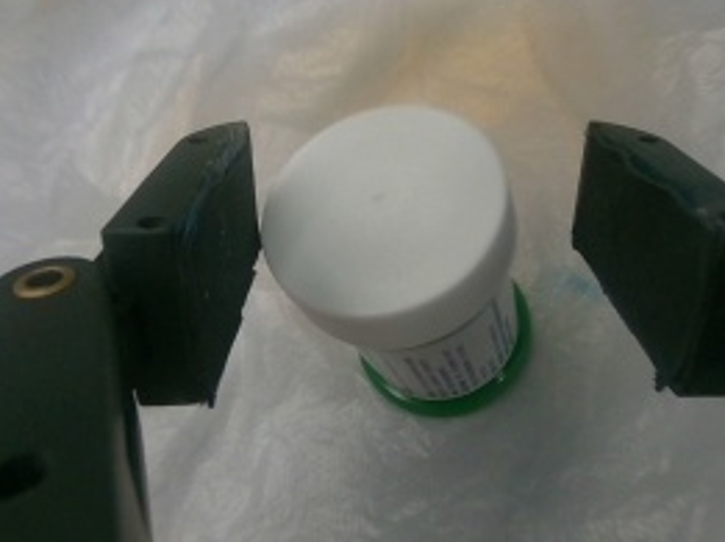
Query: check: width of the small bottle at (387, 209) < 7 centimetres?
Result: yes
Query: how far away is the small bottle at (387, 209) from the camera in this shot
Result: Depth: 86 millimetres.
